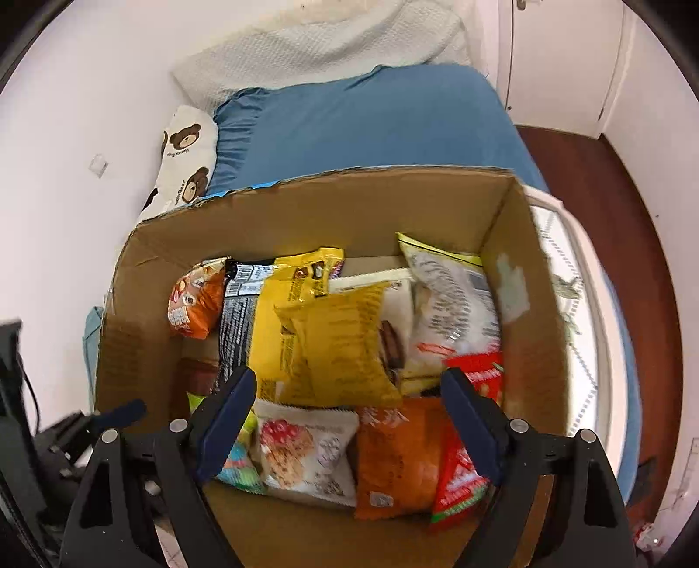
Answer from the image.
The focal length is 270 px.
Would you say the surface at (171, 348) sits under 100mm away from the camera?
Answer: nope
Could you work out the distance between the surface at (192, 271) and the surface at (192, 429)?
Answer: 193mm
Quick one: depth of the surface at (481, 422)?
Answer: 72mm
